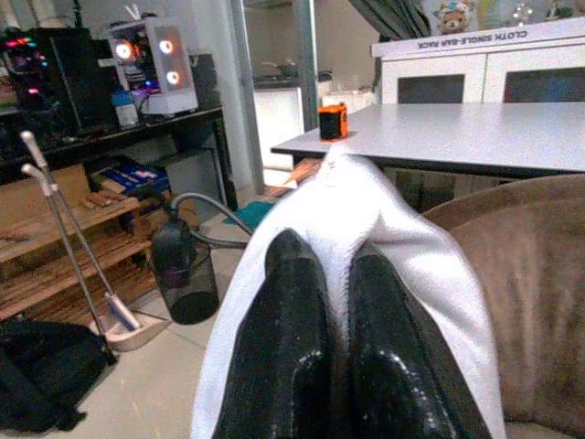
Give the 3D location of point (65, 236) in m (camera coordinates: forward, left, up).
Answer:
(1.067, 0.663, -0.057)

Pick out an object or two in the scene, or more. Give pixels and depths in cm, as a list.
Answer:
- white pillow [366,210]: 9.3 cm

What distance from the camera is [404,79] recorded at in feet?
4.136

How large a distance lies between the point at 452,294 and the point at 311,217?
0.155 feet

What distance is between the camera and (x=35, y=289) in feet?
3.847

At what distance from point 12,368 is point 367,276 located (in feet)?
3.895

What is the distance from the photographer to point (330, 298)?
0.249 ft

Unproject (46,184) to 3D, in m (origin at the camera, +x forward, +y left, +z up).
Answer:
(0.989, 0.667, 0.087)

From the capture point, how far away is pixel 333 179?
4.30 inches

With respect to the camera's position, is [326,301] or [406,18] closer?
[326,301]

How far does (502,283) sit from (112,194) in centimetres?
131.8

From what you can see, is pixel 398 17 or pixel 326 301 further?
pixel 398 17

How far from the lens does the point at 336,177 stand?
0.359ft

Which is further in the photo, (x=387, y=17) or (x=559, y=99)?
(x=387, y=17)

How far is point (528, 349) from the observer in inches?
19.79

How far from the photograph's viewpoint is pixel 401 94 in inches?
50.62

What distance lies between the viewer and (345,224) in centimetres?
8.8

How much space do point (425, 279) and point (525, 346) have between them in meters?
0.510
